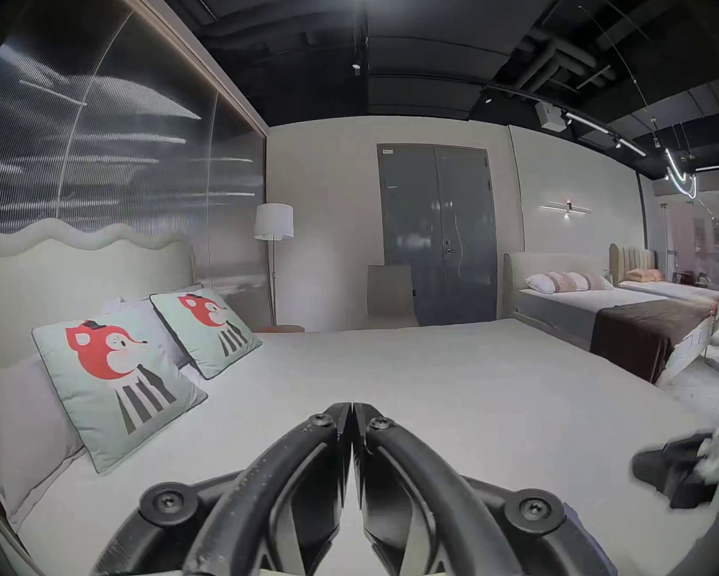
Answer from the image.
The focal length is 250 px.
Query: From where this photo was taken, how far away is the surface at 370,399? [feet] A rough figure will do.
Result: 2
Query: Which is further off, the surface at 524,267 or the surface at 375,305?
Result: surface at 524,267
Query: ok so the surface at 489,408 and the surface at 507,117, which one is further away from the camera in this shot
Result: surface at 507,117
